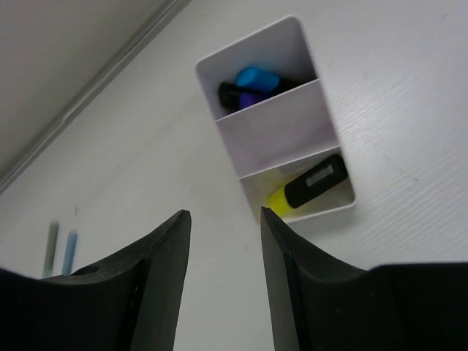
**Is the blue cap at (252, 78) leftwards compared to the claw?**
no

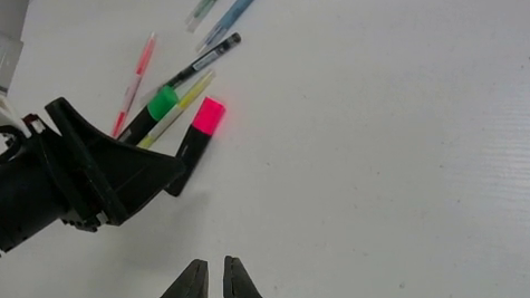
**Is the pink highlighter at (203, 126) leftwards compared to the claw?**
yes

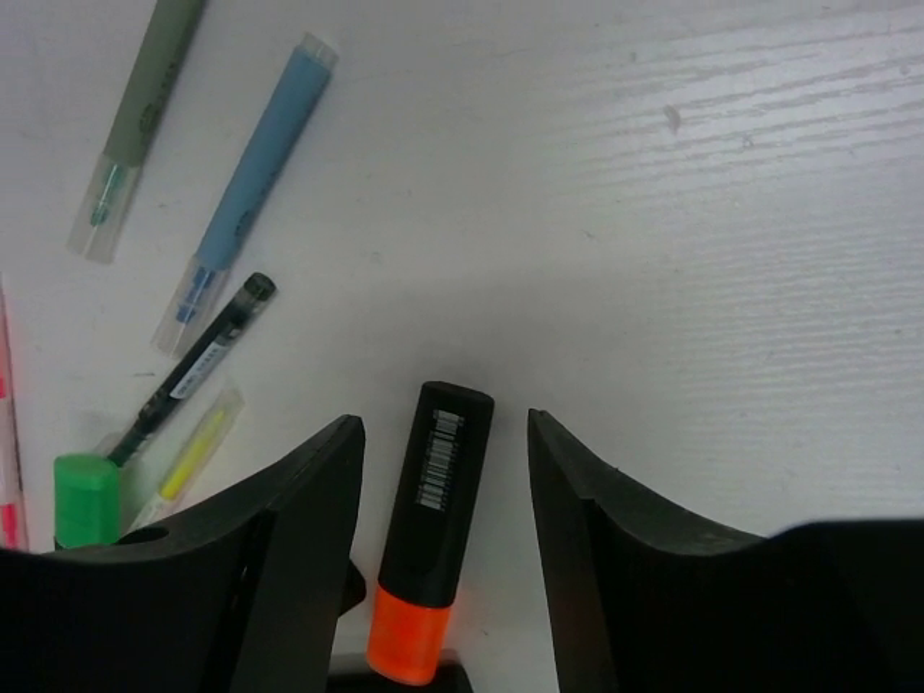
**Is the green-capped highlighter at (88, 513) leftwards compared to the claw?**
yes

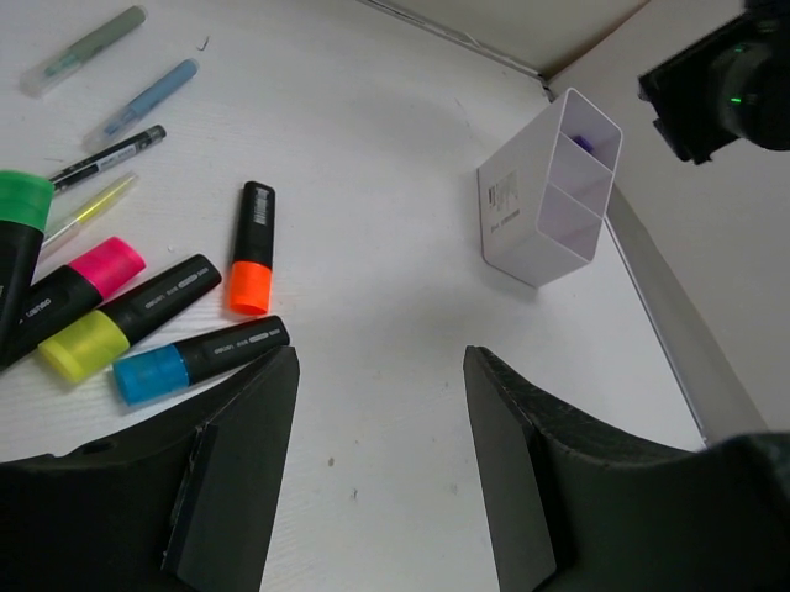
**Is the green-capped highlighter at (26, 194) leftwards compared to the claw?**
yes

